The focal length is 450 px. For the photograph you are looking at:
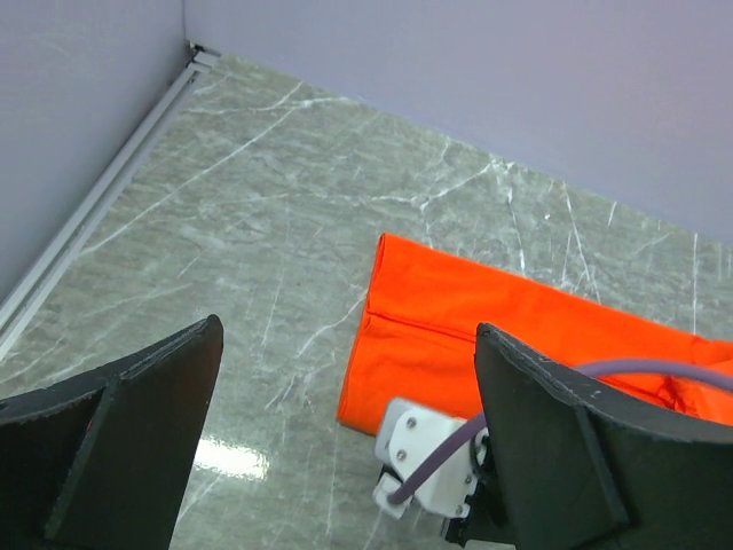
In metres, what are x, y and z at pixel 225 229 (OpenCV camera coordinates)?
(-0.148, -0.051, 0.475)

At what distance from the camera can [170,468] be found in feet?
0.366

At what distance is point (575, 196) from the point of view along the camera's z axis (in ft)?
2.204

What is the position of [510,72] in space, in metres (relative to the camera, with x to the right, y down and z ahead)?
(0.188, -0.265, 0.575)

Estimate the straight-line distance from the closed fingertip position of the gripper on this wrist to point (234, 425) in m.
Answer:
0.275

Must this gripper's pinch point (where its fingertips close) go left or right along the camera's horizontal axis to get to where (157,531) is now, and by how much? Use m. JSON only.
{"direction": "left", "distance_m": 0.044}

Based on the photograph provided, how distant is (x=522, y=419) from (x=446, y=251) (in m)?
0.450

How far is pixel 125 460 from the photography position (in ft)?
0.298

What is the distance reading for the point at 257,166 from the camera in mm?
531

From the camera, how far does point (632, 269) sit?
0.624 meters

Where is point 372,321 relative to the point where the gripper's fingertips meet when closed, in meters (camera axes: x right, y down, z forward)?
(0.014, 0.027, 0.310)

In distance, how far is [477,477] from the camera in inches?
11.50

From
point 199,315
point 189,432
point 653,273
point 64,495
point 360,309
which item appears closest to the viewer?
point 64,495

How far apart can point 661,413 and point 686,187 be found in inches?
29.09

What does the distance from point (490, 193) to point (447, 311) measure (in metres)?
0.218

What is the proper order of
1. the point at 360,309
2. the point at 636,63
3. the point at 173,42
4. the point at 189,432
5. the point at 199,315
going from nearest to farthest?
the point at 189,432, the point at 199,315, the point at 360,309, the point at 636,63, the point at 173,42

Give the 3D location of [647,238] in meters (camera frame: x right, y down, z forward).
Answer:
(0.425, -0.059, 0.668)

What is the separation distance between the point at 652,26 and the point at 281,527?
0.638 meters

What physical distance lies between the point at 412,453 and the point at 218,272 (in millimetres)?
275

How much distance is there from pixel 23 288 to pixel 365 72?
0.476 metres

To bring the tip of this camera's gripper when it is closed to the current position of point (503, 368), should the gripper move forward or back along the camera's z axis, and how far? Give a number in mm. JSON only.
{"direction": "back", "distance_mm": 31}

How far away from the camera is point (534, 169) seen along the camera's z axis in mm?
681

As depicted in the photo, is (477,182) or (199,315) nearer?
(199,315)

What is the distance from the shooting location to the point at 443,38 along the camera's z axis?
1.830 feet

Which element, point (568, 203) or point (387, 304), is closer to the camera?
point (387, 304)

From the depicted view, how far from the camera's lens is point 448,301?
19.57 inches

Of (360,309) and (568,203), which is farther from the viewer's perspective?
(568,203)
